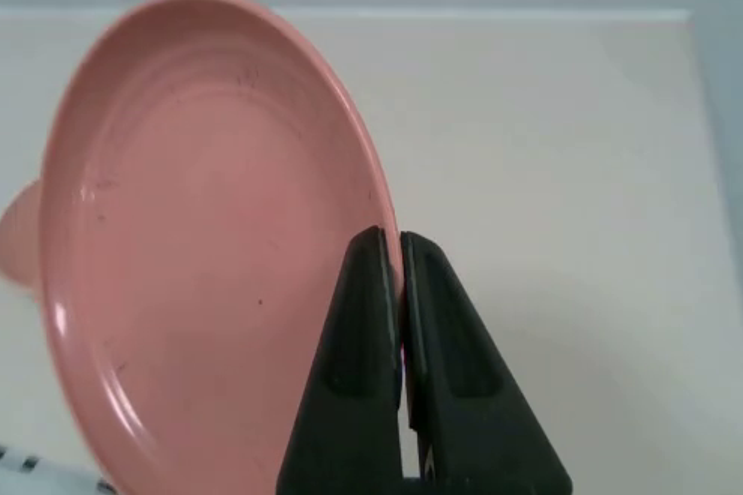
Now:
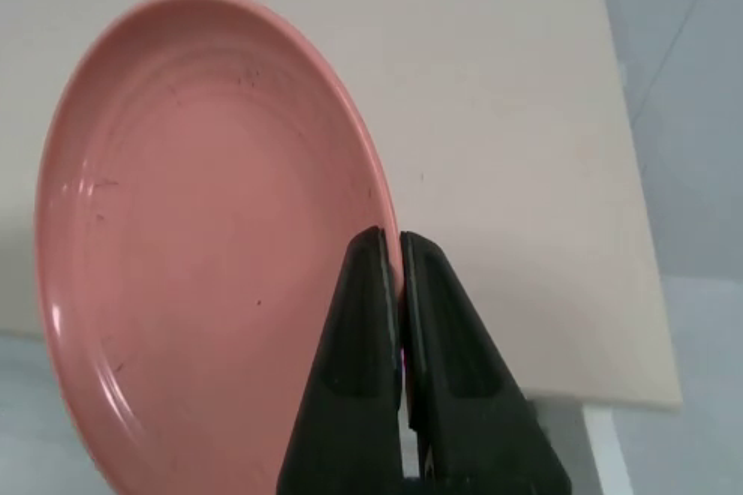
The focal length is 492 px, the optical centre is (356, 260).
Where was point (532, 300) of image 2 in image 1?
[615, 487]
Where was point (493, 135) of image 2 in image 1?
[576, 266]
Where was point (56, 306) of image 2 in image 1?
moved
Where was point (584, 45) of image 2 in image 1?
[684, 161]
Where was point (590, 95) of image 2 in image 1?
[691, 224]
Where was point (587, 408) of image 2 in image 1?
out of view
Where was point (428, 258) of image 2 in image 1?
on the gripper
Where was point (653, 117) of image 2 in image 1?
out of view
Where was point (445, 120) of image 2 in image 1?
[522, 242]
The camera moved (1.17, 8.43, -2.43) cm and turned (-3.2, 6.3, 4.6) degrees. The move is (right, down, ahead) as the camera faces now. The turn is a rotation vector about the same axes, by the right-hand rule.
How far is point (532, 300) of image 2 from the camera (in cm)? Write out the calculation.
Same point in image 1: (615, 487)
Lens distortion: small
Corrected for the turn = (615, 487) rotated by (3.2, -6.3, -4.6) degrees = (559, 426)
Shift in y = 426 - 300 = 126 px
Pixels from centre = 426 - 260 = 166 px
Depth = (focal length · move down - pixels from centre · move ahead) / shift = (492 · 8.43 - 166 · (-2.43)) / 126 = (4147.56 - (-403.38)) / 126 = 4550.94 / 126 = 36.1 cm
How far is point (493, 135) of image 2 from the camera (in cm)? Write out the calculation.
Same point in image 1: (576, 266)
Lens distortion: small
Corrected for the turn = (576, 266) rotated by (3.2, -6.3, -4.6) degrees = (513, 224)
Shift in y = 224 - 135 = 89 px
Pixels from centre = 224 - 260 = -36 px
Depth = (focal length · move down - pixels from centre · move ahead) / shift = (492 · 8.43 - (-36) · (-2.43)) / 89 = (4147.56 - 87.48) / 89 = 4060.08 / 89 = 45.6 cm
